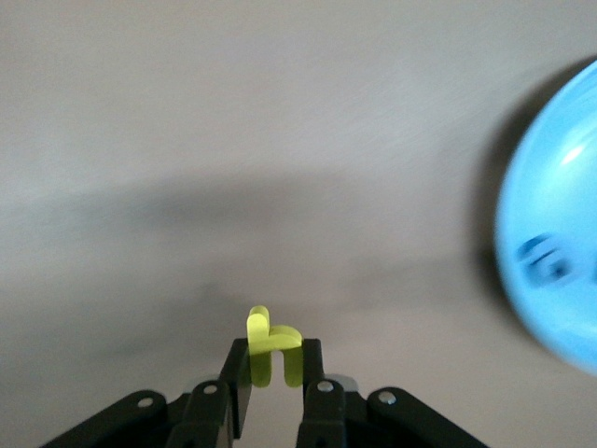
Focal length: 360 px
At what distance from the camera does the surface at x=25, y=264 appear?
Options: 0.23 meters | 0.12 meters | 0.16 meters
0.23 meters
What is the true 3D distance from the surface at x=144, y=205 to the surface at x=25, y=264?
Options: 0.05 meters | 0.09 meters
0.09 meters
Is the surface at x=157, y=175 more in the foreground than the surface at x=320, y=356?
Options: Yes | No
No
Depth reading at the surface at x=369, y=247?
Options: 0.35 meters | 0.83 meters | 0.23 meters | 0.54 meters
0.23 meters
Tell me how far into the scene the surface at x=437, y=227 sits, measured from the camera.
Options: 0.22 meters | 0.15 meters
0.22 meters
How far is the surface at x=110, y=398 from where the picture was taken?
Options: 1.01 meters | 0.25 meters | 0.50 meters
0.25 meters
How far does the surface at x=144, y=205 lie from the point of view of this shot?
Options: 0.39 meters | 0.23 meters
0.23 meters
